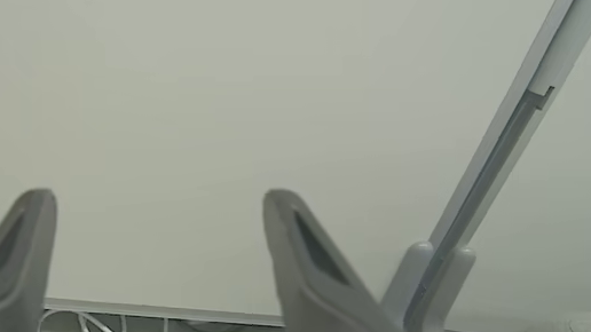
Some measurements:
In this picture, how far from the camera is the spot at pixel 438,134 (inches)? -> I'd estimate 31.6 inches.
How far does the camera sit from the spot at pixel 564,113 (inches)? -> Estimated at 33.8 inches.
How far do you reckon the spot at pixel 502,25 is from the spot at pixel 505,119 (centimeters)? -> Straight line: 13.8 centimeters.
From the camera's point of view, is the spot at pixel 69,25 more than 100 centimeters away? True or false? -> False.
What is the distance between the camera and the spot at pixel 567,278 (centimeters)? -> It's roughly 104.4 centimeters from the lens.
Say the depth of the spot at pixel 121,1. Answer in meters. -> That's 0.575 meters.
